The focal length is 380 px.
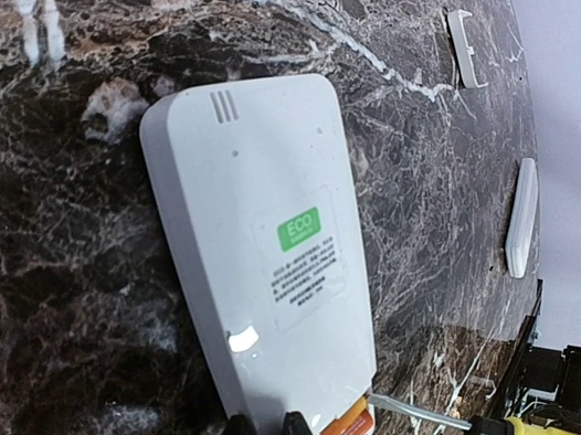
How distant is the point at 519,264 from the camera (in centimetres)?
32.3

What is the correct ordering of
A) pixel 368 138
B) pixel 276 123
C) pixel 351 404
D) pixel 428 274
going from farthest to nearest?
pixel 428 274 → pixel 368 138 → pixel 351 404 → pixel 276 123

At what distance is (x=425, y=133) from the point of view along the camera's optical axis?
18.4cm

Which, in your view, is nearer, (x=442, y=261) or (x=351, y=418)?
(x=351, y=418)

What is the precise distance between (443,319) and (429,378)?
0.120ft

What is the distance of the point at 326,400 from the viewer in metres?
0.108

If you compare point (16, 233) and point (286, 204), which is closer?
point (16, 233)

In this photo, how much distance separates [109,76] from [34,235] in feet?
0.126

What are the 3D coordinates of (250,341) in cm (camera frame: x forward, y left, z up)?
(8.4, 0.9, -2.9)

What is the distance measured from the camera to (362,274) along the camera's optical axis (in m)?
0.114

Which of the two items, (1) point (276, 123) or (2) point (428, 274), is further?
(2) point (428, 274)

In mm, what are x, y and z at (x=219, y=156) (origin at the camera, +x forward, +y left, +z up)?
(76, 15, 13)

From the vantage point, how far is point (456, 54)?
228 mm

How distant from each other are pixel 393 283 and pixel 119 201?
12.5 cm

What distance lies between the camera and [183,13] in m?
0.086

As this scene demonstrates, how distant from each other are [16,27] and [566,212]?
727mm

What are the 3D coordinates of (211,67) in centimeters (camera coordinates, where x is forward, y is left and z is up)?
(9.3, 2.0, 4.0)

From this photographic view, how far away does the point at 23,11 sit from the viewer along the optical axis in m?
0.058

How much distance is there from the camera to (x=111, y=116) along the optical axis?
7.5cm

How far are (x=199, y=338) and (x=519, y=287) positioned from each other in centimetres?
45.0

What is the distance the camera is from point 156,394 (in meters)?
0.084

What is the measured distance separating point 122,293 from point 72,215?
0.82 inches

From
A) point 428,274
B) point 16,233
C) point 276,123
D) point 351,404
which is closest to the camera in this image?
point 16,233
